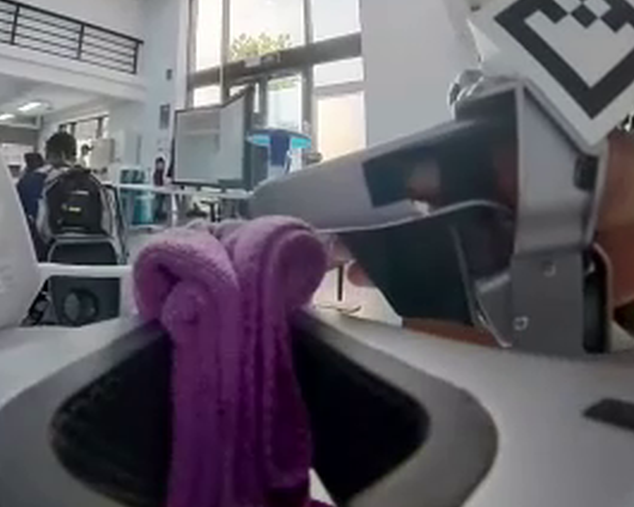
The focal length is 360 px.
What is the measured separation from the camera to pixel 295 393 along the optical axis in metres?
0.099

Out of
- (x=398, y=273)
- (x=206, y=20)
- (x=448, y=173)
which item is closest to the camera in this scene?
(x=448, y=173)

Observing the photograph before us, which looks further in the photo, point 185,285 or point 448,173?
point 448,173

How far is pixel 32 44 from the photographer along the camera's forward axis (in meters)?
3.707

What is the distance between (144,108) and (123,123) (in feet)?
1.840

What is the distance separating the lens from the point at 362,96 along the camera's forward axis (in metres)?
4.362

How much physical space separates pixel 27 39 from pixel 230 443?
20.625 feet

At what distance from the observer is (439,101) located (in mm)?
3801

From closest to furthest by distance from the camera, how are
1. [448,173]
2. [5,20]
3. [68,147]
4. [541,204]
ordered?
[541,204], [448,173], [68,147], [5,20]

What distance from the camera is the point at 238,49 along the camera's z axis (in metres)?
4.885

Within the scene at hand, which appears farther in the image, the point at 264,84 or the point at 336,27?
the point at 264,84

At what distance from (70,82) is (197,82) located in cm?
216.7

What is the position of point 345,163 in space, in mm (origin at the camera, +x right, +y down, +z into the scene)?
(12, -35, 145)

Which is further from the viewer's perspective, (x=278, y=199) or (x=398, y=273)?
(x=398, y=273)

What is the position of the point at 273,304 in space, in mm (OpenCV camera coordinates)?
(-10, 13, 91)

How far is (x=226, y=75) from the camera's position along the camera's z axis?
5.055 meters

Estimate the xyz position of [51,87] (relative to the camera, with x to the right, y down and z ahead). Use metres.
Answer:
(-4.243, -2.489, 4.342)

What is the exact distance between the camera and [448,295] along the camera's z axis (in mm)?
200

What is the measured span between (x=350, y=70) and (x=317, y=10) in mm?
1039

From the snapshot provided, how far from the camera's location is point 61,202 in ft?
4.279

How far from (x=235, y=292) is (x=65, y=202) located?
1.640 m

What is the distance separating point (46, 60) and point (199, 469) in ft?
20.444

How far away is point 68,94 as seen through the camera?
4.767 m
